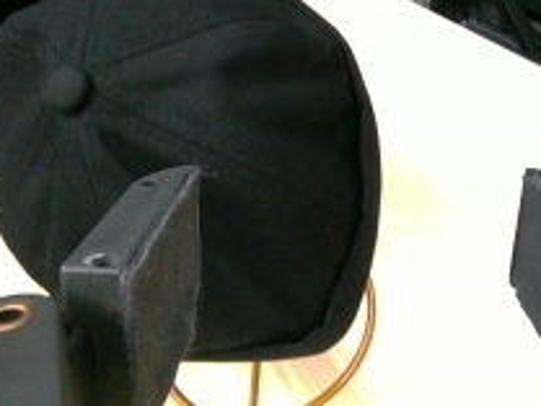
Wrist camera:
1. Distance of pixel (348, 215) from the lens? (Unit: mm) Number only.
220
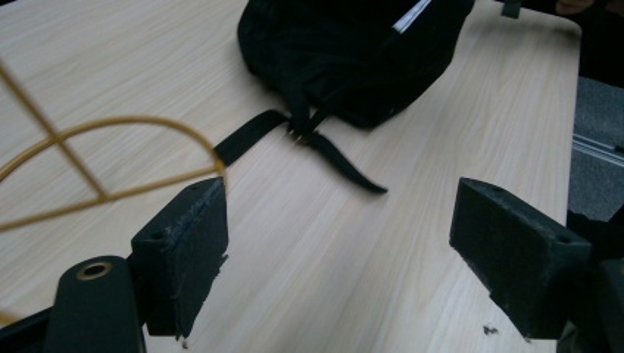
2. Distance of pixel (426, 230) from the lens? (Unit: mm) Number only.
211
